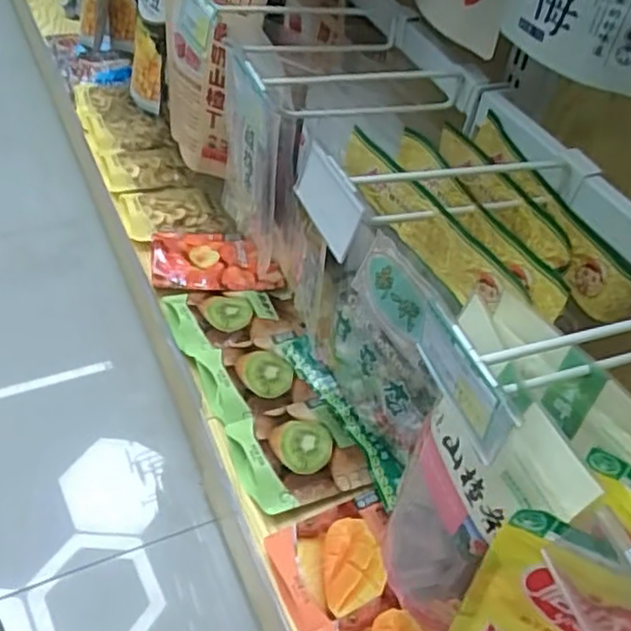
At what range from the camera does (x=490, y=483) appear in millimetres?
405

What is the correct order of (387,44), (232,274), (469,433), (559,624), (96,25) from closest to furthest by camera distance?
(559,624) → (469,433) → (387,44) → (232,274) → (96,25)

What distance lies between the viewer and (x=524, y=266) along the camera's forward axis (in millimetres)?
471

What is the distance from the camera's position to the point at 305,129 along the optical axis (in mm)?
639

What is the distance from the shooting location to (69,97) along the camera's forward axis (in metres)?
1.156

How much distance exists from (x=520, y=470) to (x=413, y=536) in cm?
14.1

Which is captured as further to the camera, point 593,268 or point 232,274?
point 232,274

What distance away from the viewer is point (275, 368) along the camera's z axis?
30.81 inches

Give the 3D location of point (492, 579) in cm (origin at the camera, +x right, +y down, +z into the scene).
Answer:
(9.3, 13.9, 37.6)

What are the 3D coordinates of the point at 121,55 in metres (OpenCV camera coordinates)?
(-0.332, -0.445, 1.184)

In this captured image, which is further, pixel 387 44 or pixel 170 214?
pixel 170 214

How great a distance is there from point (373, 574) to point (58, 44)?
1042mm

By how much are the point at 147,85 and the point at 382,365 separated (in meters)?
0.549

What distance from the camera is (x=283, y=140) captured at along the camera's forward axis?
665 millimetres

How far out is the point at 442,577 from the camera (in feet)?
1.561

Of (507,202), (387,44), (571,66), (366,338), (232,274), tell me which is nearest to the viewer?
(571,66)

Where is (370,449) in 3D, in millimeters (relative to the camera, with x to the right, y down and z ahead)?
(50, 122, 650)

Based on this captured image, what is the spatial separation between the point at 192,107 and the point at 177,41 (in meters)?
0.077

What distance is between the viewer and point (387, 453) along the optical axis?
64.2 centimetres

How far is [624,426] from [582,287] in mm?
154

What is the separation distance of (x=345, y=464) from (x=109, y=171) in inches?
22.10

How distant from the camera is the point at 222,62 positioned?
769 millimetres

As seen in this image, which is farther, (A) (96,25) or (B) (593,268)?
(A) (96,25)
